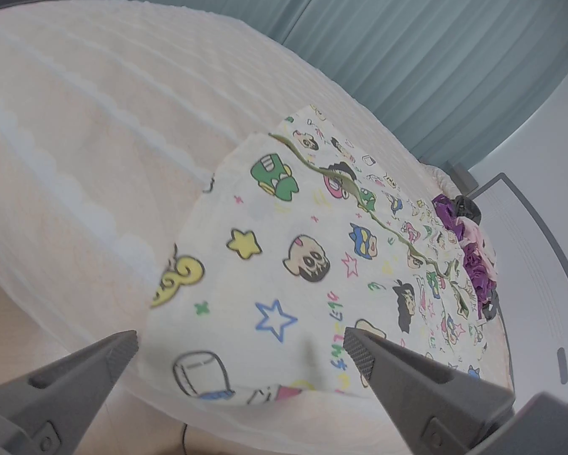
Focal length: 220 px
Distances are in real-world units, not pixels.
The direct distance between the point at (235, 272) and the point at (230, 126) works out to 163 millimeters.
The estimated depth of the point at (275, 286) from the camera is 131 millimeters.
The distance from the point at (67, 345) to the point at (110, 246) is 93 millimeters.
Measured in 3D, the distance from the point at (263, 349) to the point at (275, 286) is 38 millimeters.
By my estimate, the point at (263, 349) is 109 millimeters from the camera.
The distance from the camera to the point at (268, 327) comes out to 116 millimeters.
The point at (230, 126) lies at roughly 213 millimeters from the camera.
